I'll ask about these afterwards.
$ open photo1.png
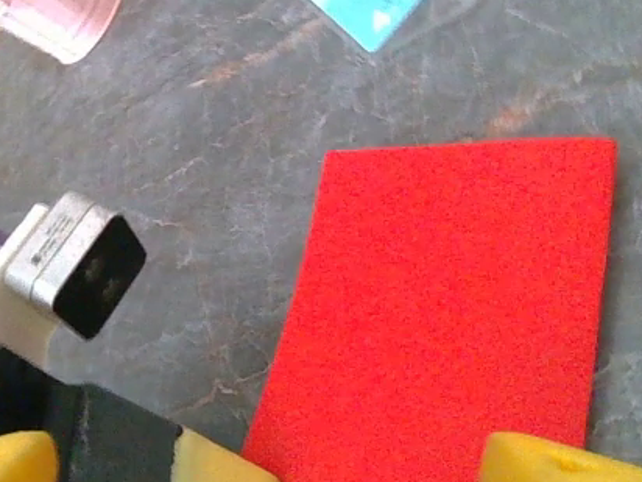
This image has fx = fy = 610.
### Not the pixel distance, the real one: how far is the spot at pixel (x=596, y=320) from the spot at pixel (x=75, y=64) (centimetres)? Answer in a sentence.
The distance is about 40cm.

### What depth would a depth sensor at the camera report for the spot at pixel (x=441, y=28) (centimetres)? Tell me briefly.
Depth: 24cm.

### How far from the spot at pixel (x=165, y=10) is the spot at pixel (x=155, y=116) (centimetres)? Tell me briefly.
Around 8cm, point to point.

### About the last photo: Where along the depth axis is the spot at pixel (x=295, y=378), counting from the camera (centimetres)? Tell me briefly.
Roughly 22cm.

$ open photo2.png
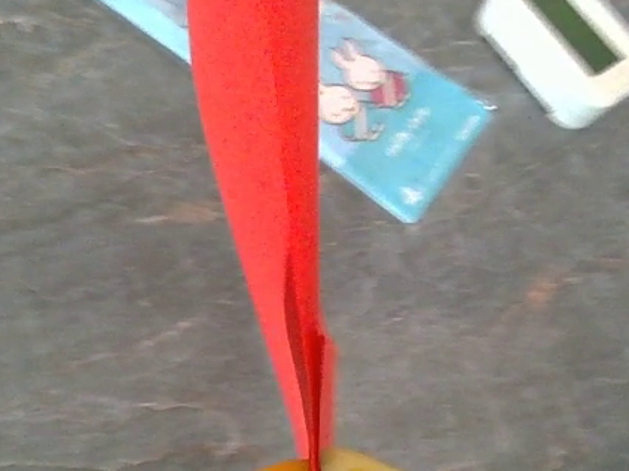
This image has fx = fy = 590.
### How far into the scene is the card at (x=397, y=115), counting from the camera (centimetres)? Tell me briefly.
Close to 29cm.

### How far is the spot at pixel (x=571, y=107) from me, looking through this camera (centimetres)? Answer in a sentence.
The depth is 30cm.

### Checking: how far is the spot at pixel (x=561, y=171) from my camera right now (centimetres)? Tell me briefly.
About 30cm.

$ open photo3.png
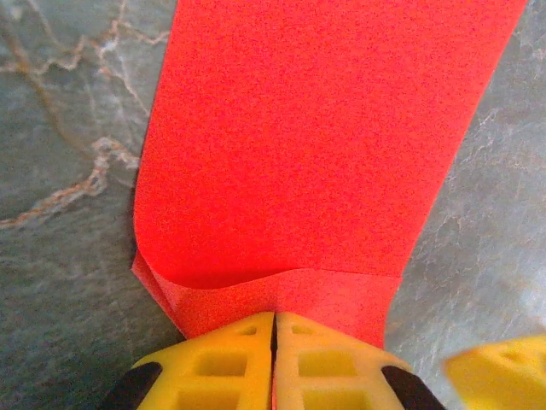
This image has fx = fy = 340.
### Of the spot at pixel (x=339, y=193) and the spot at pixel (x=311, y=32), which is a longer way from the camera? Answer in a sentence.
That would be the spot at pixel (x=339, y=193).

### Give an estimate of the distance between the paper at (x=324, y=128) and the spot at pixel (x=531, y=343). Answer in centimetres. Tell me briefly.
Estimated: 10cm.

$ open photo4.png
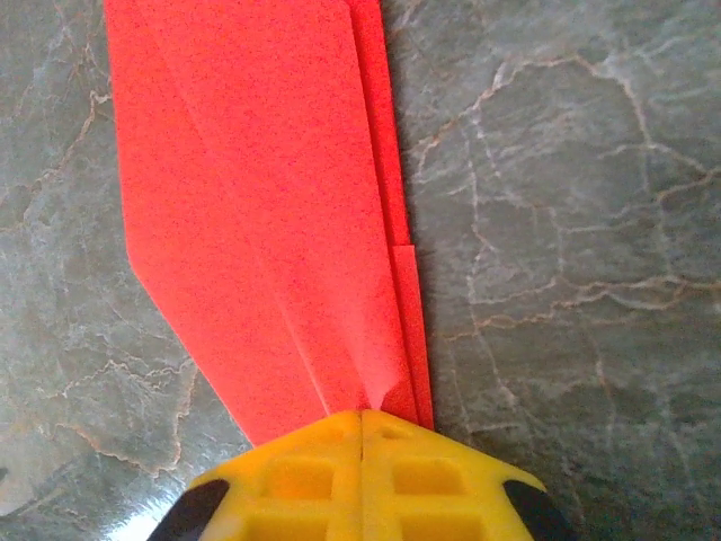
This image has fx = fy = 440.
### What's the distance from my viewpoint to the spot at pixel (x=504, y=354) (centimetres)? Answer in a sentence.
The camera is 8cm from the spot at pixel (x=504, y=354).

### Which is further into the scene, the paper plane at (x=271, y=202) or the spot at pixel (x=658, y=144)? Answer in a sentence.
That's the paper plane at (x=271, y=202).

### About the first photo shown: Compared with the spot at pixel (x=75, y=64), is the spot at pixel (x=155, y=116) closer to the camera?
Yes.

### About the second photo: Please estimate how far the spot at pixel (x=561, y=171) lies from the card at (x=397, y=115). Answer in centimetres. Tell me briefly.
approx 9cm

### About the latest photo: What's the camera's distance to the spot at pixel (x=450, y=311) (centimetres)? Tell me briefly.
Depth: 8cm.

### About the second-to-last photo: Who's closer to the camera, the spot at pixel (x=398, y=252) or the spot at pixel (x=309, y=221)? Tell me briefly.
Closer: the spot at pixel (x=309, y=221)

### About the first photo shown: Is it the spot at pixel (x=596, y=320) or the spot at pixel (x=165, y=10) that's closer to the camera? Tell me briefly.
the spot at pixel (x=596, y=320)

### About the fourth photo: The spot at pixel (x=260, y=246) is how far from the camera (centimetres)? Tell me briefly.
About 10cm.

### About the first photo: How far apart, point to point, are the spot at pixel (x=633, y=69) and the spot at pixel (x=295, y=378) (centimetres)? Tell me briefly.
roughly 15cm

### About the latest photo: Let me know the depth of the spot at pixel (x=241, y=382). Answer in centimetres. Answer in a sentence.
I'd estimate 11cm.

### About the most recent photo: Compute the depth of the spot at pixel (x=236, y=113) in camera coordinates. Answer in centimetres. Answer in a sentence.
That's 10cm.

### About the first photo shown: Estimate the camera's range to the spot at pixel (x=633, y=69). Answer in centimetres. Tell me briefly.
Roughly 19cm.

